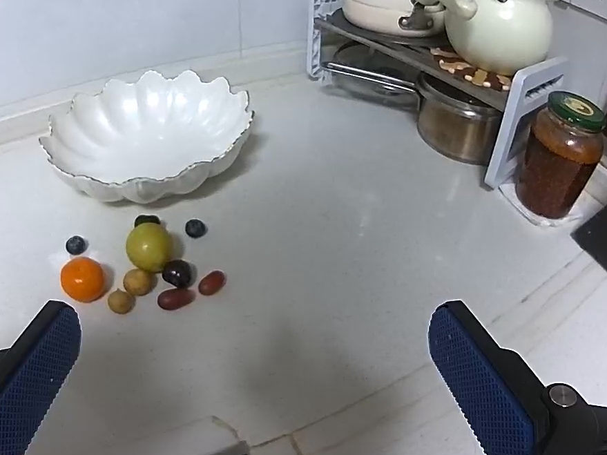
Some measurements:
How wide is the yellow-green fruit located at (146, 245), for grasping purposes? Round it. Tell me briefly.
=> Probably around 0.05 m.
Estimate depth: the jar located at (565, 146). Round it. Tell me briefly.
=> 0.40 m, roughly.
